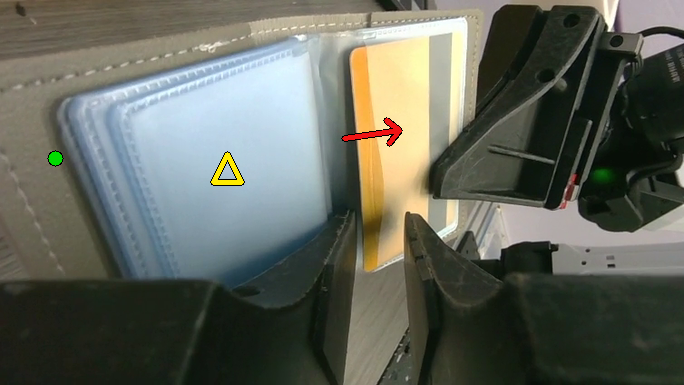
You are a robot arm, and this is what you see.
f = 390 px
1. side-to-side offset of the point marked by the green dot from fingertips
59 mm to the left
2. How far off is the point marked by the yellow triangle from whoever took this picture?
~96 mm
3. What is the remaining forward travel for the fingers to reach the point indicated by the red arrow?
~17 mm
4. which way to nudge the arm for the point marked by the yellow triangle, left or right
left
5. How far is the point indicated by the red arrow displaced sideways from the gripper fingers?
8 mm to the right
